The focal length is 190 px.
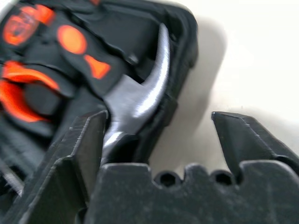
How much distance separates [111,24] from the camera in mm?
144

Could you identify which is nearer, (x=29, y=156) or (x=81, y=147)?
(x=81, y=147)

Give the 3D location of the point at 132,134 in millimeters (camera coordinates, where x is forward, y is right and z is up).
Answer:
(112, -9, -14)

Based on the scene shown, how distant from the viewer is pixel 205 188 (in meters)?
0.050

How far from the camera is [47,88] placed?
150 millimetres

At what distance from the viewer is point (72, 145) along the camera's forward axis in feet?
0.208

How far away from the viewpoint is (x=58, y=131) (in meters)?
0.132

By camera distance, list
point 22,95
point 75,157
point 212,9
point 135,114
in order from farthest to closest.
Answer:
point 22,95 > point 212,9 > point 135,114 > point 75,157

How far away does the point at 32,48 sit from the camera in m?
0.170

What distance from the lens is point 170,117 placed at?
120mm

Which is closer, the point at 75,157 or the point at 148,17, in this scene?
the point at 75,157

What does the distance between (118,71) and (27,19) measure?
12.8cm

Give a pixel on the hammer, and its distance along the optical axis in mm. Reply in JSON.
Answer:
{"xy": [140, 93], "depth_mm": 117}

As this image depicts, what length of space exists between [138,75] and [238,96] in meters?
0.066

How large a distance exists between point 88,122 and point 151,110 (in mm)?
45

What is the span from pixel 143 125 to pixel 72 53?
0.082 metres

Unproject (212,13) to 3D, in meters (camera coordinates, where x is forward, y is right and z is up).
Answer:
(0.135, 0.048, 0.072)

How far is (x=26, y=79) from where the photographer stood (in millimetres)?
158
